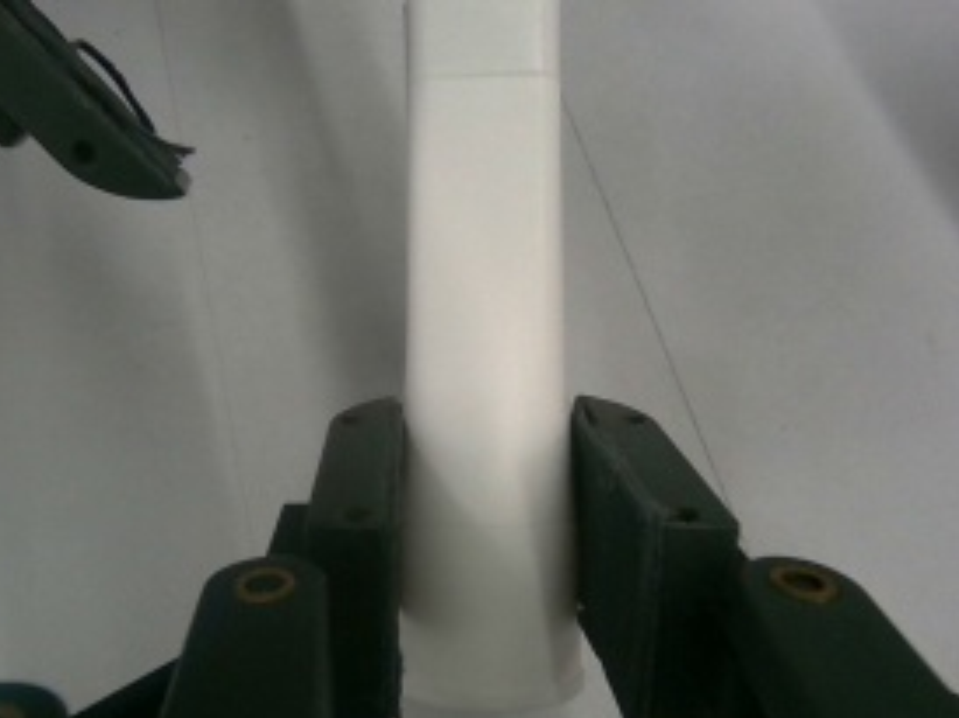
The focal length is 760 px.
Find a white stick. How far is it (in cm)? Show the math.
Location: (488, 541)
Edge pixels: (407, 353), (561, 353)
Size in the image = 561 - 407 = 154 px
True size ≈ 1.7 cm
Depth = focal length * true size / size in the image = 760 * 1.7 / 154 = 8.4 cm
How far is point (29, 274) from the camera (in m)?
0.174
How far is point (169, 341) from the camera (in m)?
0.166
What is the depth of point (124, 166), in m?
0.110
